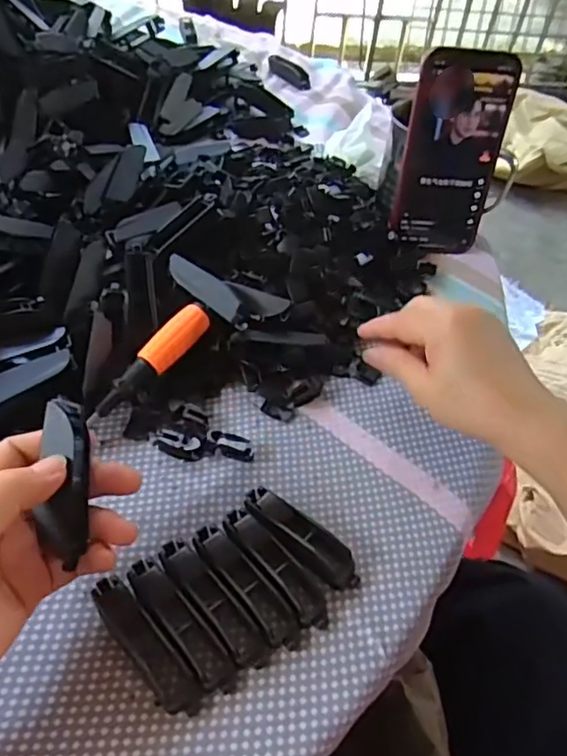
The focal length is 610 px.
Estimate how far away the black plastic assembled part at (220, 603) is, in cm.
30.8
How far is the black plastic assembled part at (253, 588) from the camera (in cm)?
31.6
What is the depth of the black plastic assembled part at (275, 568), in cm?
32.2
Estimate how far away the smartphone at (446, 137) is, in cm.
49.4
